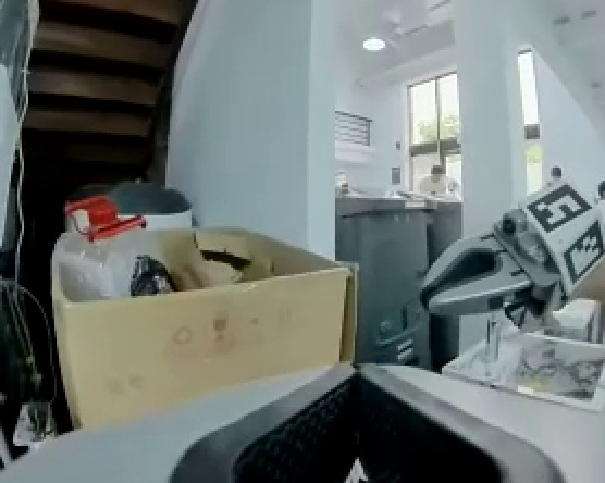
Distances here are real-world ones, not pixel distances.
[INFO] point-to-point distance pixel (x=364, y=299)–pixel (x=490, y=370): 51.5 cm
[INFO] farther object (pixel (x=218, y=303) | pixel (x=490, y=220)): pixel (x=490, y=220)
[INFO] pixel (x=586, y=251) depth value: 24.5 cm
